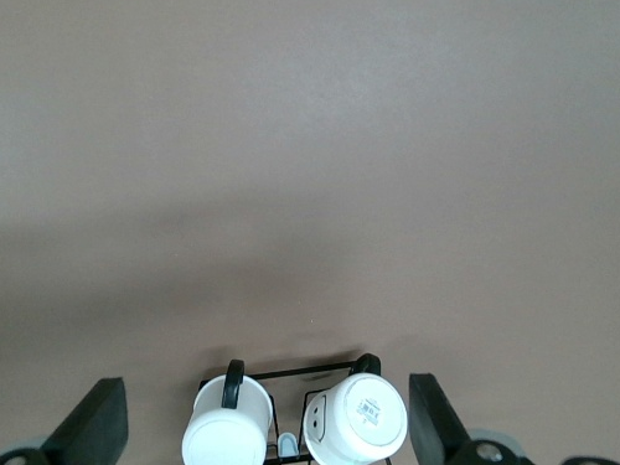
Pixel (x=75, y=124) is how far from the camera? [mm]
That's 566 millimetres.
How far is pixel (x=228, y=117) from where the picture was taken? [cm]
57.4 centimetres.
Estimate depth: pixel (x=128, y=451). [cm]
About 65.8 centimetres from the camera.
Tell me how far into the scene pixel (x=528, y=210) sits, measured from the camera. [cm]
It's roughly 61.7 centimetres from the lens.
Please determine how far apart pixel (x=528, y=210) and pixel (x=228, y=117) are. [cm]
Somewhere around 39.7 centimetres.
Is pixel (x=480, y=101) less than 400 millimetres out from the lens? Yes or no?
no
